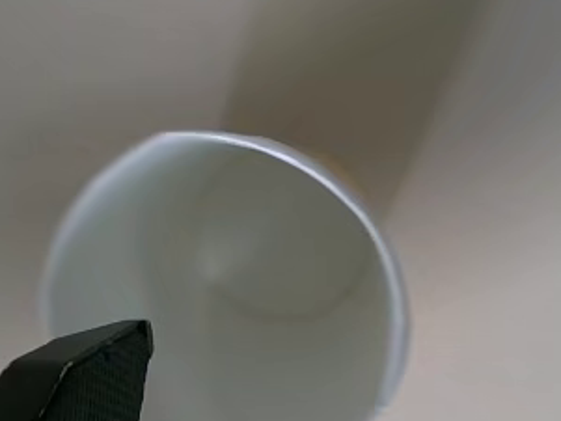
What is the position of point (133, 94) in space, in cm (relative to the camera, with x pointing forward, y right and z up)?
(23.2, -4.4, 3.5)

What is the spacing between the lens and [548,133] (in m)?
0.220

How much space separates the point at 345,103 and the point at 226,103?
0.036 meters

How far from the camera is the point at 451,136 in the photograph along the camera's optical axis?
22.3 cm

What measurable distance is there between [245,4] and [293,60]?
2.1cm

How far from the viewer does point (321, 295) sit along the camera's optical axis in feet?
0.772

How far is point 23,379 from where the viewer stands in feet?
0.246

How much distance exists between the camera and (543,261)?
22.8 centimetres

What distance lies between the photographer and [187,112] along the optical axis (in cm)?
23.0

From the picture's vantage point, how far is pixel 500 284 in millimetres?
231

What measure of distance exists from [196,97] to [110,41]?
1.19 inches

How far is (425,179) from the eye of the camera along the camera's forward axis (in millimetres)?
227

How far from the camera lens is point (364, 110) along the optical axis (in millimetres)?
225

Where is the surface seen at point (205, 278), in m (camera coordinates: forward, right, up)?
(0.235, -0.023, -0.022)

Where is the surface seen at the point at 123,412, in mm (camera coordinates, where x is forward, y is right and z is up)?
(93, -20, -26)
